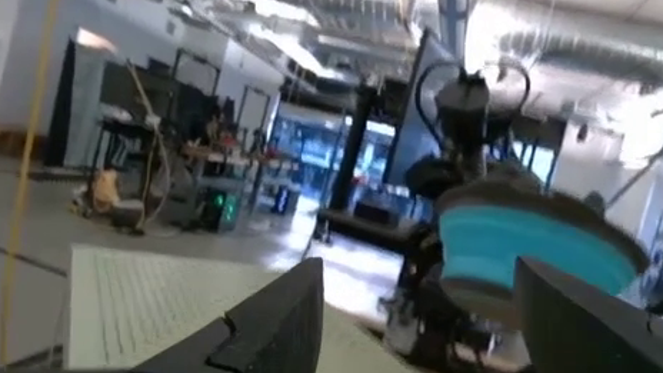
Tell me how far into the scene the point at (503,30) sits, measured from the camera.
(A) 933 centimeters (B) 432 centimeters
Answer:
(B) 432 centimeters
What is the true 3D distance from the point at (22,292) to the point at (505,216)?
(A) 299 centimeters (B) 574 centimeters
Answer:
(A) 299 centimeters
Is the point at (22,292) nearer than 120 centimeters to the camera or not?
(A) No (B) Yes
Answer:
(A) No
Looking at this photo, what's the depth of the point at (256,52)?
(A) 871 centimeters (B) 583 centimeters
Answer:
(B) 583 centimeters
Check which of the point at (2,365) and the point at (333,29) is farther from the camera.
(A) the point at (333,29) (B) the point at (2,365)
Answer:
(A) the point at (333,29)
